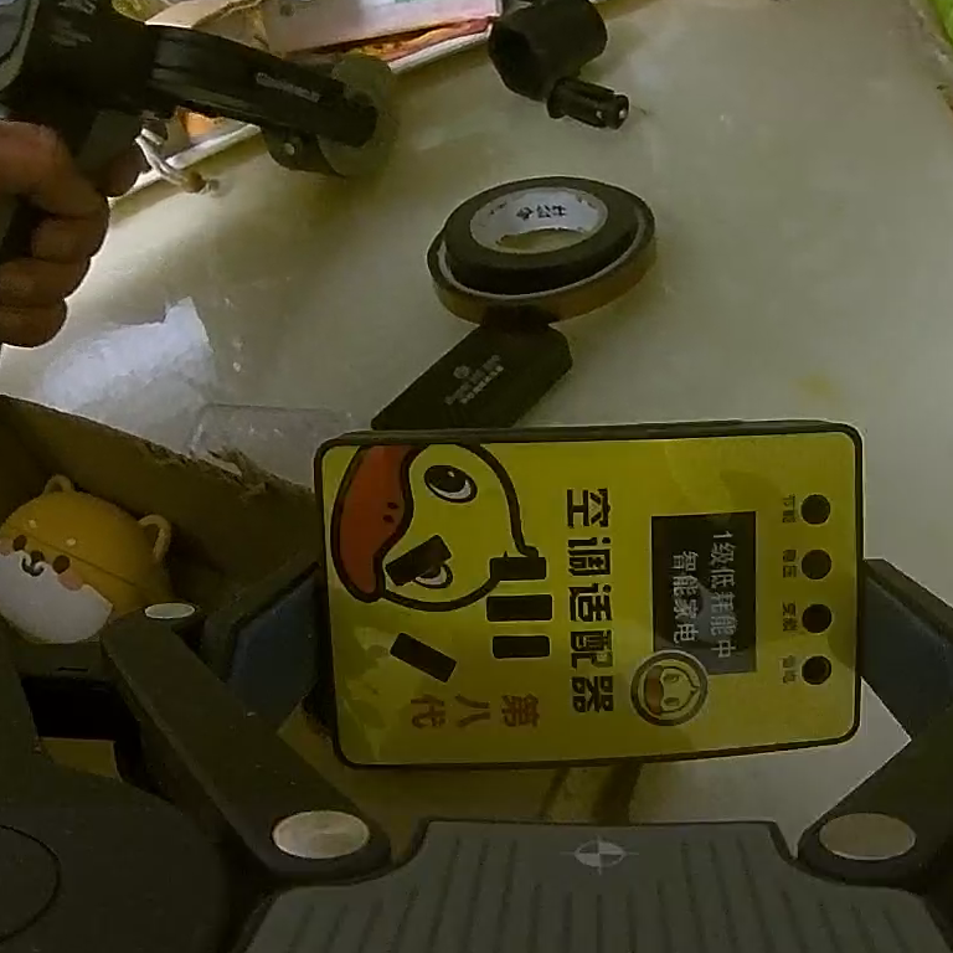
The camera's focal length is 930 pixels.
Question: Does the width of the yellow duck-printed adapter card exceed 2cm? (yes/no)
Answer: Yes.

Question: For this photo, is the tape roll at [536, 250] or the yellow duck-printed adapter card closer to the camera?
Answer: The yellow duck-printed adapter card.

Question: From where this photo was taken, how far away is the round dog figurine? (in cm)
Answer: 24.8cm.

